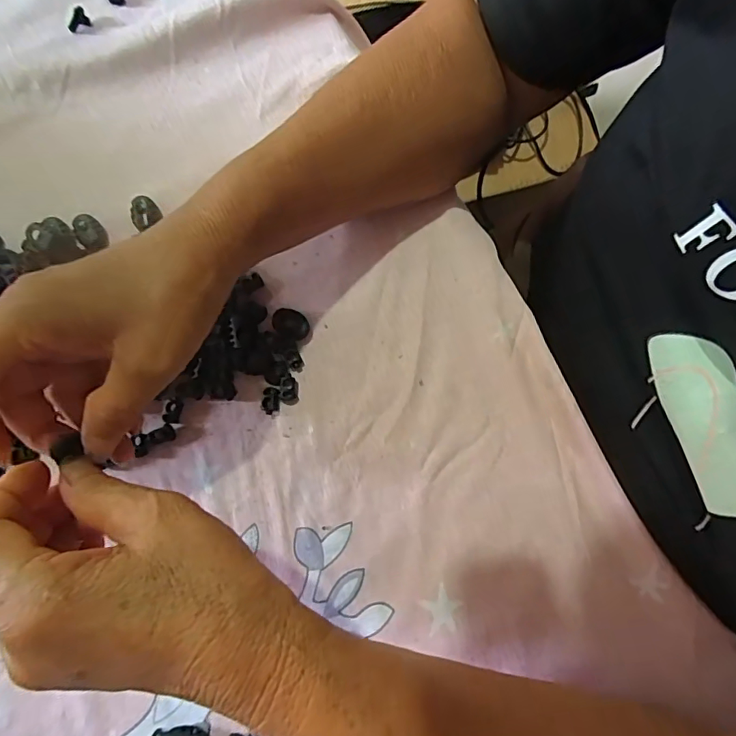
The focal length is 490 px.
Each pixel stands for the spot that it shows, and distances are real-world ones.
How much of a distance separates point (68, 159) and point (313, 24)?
193mm

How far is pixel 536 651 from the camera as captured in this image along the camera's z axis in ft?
0.858

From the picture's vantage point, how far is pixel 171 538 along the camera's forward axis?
0.182 meters

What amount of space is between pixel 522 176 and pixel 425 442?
0.418 m

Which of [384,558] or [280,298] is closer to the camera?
[384,558]

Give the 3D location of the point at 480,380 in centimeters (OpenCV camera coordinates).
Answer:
(6.7, 0.8, 29.1)

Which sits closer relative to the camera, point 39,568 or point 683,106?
point 39,568

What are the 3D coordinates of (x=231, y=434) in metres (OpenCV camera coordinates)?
(-0.081, 0.040, 0.292)

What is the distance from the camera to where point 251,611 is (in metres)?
0.176

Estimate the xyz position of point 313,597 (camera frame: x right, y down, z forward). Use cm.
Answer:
(-3.0, 12.8, 27.2)

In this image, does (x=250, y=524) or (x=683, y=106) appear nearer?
(x=683, y=106)

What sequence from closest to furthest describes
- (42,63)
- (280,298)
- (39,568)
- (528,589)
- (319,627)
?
(39,568)
(319,627)
(528,589)
(280,298)
(42,63)

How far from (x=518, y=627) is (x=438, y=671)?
75 mm

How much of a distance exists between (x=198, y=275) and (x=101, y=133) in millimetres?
196

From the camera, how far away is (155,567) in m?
0.173

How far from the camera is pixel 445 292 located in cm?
30.2

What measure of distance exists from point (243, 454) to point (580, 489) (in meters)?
0.194

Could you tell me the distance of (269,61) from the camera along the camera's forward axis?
13.36 inches

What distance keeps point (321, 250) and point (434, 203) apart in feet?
0.255

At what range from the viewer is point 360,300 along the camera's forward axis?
30.4 centimetres

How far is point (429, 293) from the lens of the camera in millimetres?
303

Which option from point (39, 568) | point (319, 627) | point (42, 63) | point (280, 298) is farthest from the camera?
point (42, 63)

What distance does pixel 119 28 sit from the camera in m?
0.347
